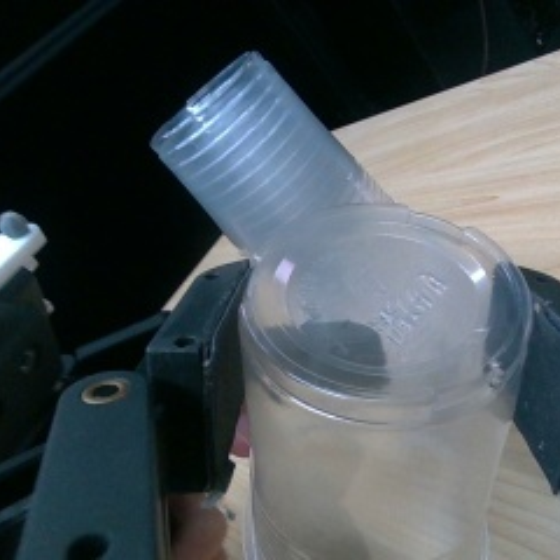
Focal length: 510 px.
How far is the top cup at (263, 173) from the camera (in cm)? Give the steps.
True size ≈ 5.0 cm
Endpoints: (214, 218), (320, 123)
Apparent size = √((320 − 214)² + (218 − 123)²) = 142 px
Distance from the camera = focal length × true size ÷ apparent size = 510 × 5.0 ÷ 142 = 18.0 cm
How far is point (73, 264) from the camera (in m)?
0.985
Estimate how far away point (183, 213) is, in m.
1.118
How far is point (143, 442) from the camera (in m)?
0.061
